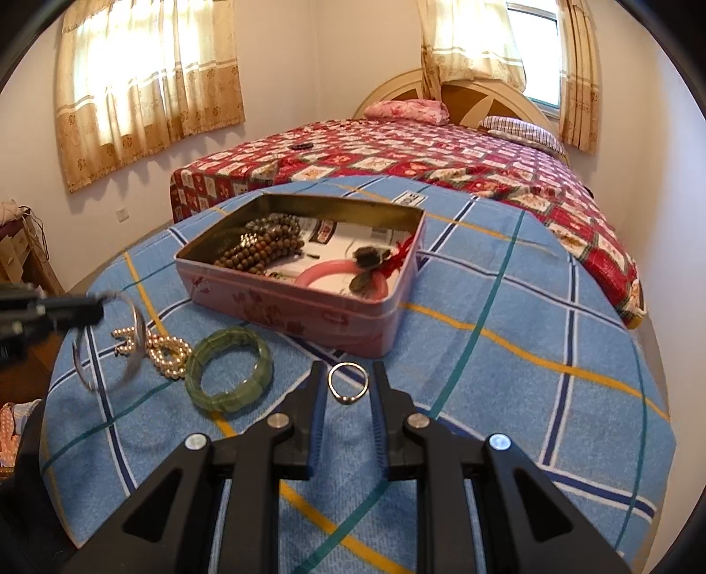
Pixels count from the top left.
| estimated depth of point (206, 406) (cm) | 14.4 |
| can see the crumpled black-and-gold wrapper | 0 |
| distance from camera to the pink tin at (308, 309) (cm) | 16.9 |
